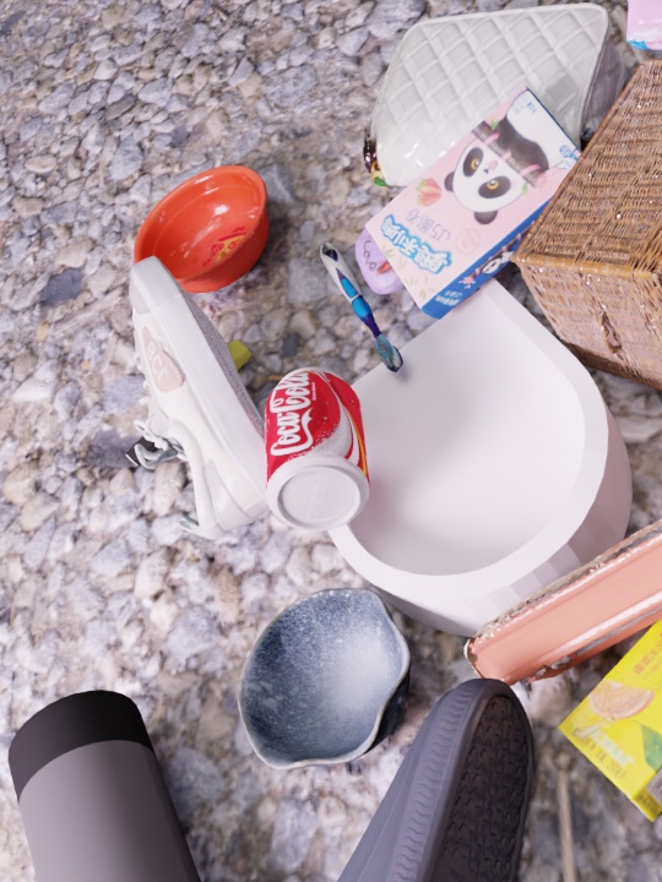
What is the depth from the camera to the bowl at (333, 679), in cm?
65.6
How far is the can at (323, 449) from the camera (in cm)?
72.2
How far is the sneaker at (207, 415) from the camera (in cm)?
81.4
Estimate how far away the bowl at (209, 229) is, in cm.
95.7
